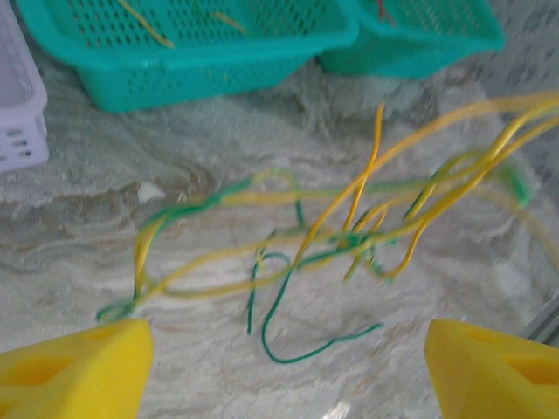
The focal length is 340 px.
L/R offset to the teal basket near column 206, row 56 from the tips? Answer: It comes to 56mm left.
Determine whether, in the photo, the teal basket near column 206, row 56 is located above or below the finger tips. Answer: In the photo, the teal basket near column 206, row 56 is above the finger tips.
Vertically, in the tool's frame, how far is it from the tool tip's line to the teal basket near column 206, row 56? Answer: Shift 66mm up to line up.
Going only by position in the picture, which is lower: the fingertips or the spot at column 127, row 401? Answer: In the picture, the spot at column 127, row 401 appears lower than the fingertips.
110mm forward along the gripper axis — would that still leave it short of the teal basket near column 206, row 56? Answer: yes
